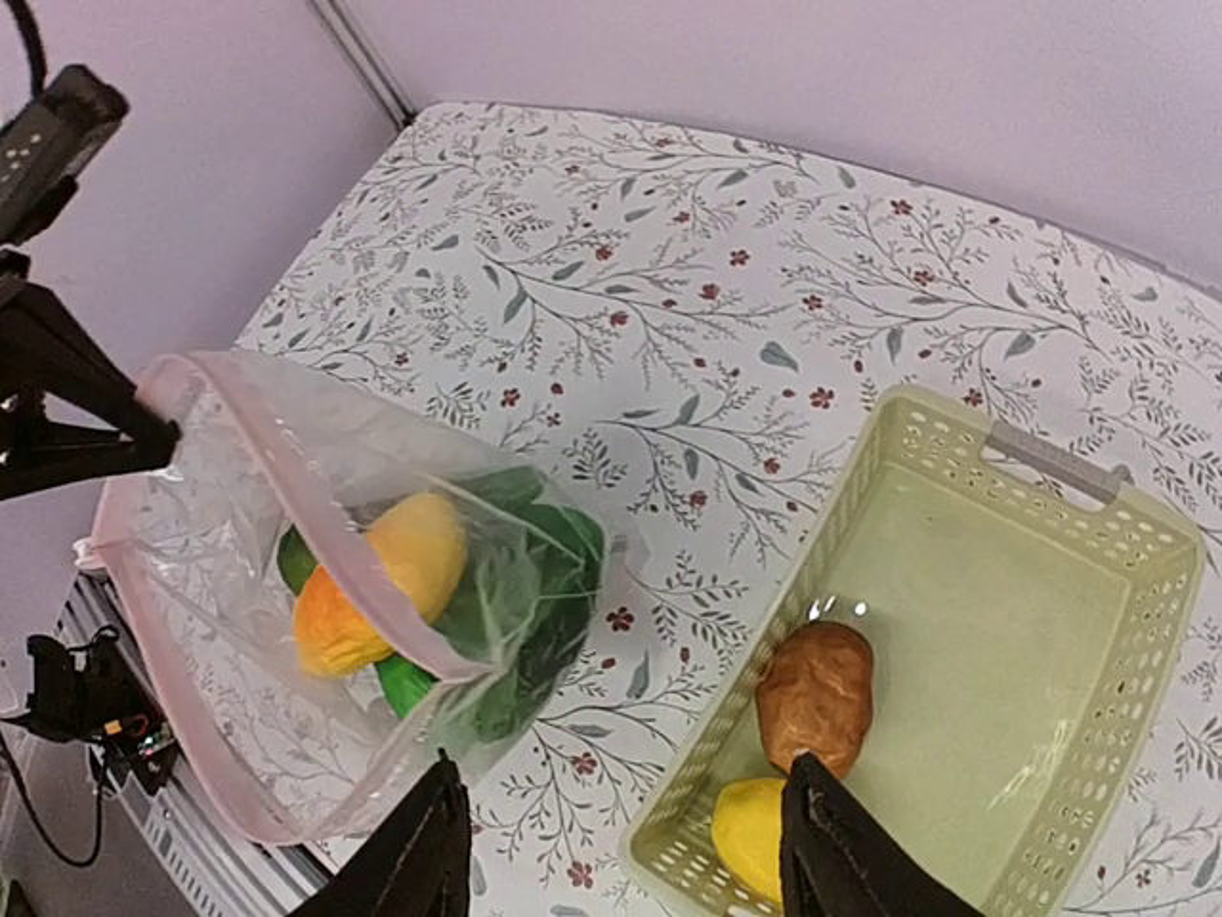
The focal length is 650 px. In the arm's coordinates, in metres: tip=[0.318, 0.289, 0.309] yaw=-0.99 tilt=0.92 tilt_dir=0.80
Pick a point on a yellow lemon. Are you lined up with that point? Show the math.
Yellow lemon: at (749, 803)
Where the gripper would land, going straight down: (761, 752)
Gap right in the picture ~ -0.003 m
Gap up in the picture ~ -0.025 m
Picture right, in the arm's axes = (cos(yaw), sin(yaw)) = (cos(-0.99), sin(-0.99)) = (0.549, -0.836)
Picture up, in the arm's axes = (-sin(yaw), cos(yaw)) = (0.836, 0.549)
Move = gap right * picture right + gap up * picture up = -0.003 * (0.549, -0.836) + (-0.025) * (0.836, 0.549) = (-0.023, -0.011) m
New position = tip + move = (0.318, 0.289) + (-0.023, -0.011) = (0.295, 0.278) m
Distance to move = sqrt((-0.023)**2 + (-0.011)**2) = 0.025 m
Lined up (within 0.02 m)? 0.025 >= 0.02, so no
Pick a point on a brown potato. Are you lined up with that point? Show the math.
Brown potato: at (816, 692)
Where the gripper would land, going straight down: (761, 752)
Gap right in the picture ~ 0.034 m
Gap up in the picture ~ 0.029 m
Picture right, in the arm's axes = (cos(yaw), sin(yaw)) = (cos(-0.99), sin(-0.99)) = (0.549, -0.836)
Picture up, in the arm's axes = (-sin(yaw), cos(yaw)) = (0.836, 0.549)
Move = gap right * picture right + gap up * picture up = 0.034 * (0.549, -0.836) + 0.029 * (0.836, 0.549) = (0.043, -0.013) m
New position = tip + move = (0.318, 0.289) + (0.043, -0.013) = (0.361, 0.276) m
Distance to move = sqrt(0.043**2 + (-0.013)**2) = 0.045 m
Lined up (within 0.02 m)? 0.045 >= 0.02, so no
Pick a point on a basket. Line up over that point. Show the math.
Basket: at (1028, 612)
Where the gripper would land, going straight down: (761, 752)
Gap right in the picture ~ 0.172 m
Gap up in the picture ~ 0.060 m
Picture right, in the arm's axes = (cos(yaw), sin(yaw)) = (cos(-0.99), sin(-0.99)) = (0.549, -0.836)
Picture up, in the arm's axes = (-sin(yaw), cos(yaw)) = (0.836, 0.549)
Move = gap right * picture right + gap up * picture up = 0.172 * (0.549, -0.836) + 0.060 * (0.836, 0.549) = (0.145, -0.111) m
New position = tip + move = (0.318, 0.289) + (0.145, -0.111) = (0.463, 0.178) m
Distance to move = sqrt(0.145**2 + (-0.111)**2) = 0.183 m
Lined up already (within 0.02 m)? 0.183 >= 0.02, so no
